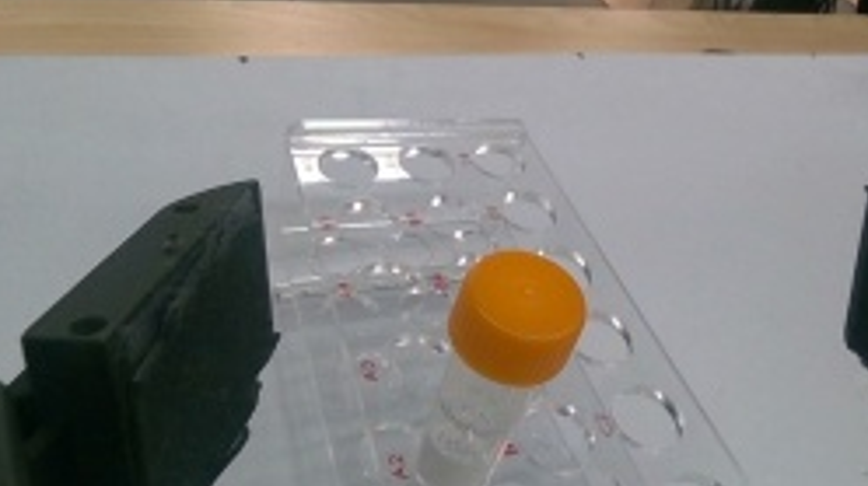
Question: Find the true width of the orange cap @ (516, 323).
Answer: 1.9 cm

Question: What's the distance to the orange cap @ (516, 323) from the camera position?
Answer: 11.8 cm

